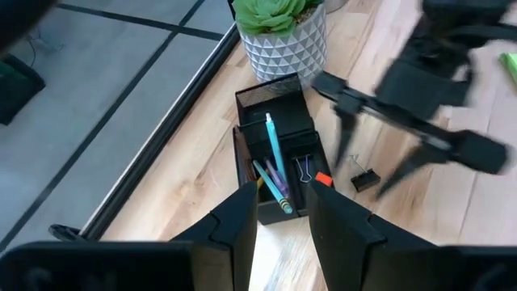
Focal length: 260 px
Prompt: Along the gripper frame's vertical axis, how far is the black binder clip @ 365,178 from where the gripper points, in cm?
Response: 10.2 centimetres down

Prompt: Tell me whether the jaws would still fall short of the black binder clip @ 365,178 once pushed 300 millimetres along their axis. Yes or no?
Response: no

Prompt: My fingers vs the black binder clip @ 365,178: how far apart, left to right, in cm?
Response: 12.9 centimetres right

